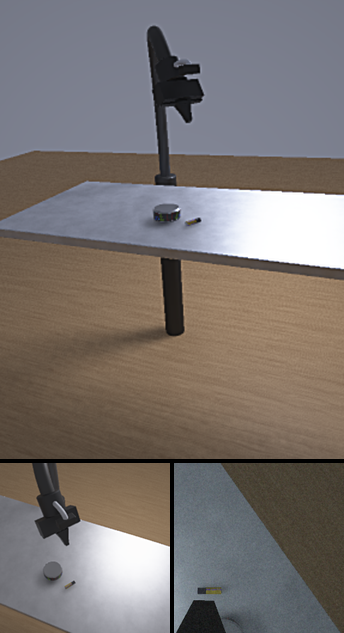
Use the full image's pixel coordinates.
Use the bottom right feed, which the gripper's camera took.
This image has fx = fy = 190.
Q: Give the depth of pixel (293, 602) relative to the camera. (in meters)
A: roughly 0.428 m
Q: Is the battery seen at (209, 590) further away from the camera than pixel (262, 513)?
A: no
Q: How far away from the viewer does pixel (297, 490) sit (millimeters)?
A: roughly 1336 mm
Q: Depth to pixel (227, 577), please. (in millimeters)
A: roughly 404 mm
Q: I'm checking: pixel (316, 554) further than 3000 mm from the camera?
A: no
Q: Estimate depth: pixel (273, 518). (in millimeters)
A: roughly 1267 mm
